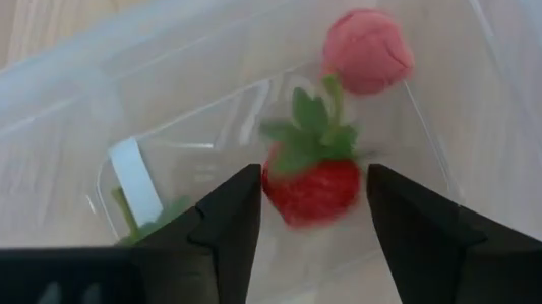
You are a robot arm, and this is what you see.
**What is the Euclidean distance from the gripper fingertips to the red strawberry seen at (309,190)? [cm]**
Around 0.4 cm to the red strawberry seen at (309,190).

